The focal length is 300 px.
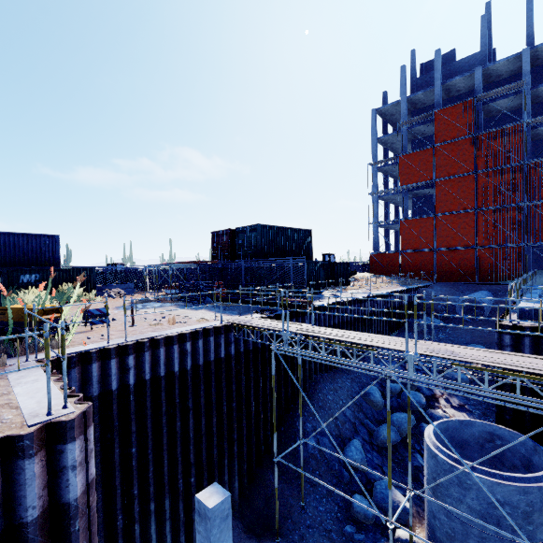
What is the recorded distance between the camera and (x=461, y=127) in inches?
1320

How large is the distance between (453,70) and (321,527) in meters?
49.8

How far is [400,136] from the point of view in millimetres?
41448

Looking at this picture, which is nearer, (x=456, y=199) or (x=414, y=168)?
(x=456, y=199)

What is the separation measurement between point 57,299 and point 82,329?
11224 millimetres

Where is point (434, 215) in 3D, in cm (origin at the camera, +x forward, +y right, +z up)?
(3546, 1894, 650)

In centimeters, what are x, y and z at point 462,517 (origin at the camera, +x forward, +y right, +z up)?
(856, 542, -700)

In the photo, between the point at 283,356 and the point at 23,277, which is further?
the point at 23,277

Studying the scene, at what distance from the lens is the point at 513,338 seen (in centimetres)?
1053

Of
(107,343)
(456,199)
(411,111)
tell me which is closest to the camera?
(107,343)

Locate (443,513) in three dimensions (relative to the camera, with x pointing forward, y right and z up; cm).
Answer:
(906, 517, -731)

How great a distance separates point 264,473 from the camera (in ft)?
42.3

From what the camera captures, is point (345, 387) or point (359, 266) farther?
point (359, 266)

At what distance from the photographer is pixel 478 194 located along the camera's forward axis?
32.6m

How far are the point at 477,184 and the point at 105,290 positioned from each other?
133ft

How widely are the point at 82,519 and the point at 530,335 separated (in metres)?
13.0

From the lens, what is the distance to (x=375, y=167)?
4207 centimetres

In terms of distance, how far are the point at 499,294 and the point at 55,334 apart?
111ft

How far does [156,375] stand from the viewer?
964 cm

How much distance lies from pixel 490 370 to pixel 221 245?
19321 mm

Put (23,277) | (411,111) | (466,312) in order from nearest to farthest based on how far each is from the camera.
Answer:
(23,277) < (466,312) < (411,111)

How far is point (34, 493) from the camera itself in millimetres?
4062

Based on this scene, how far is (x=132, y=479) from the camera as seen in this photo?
8.95 metres
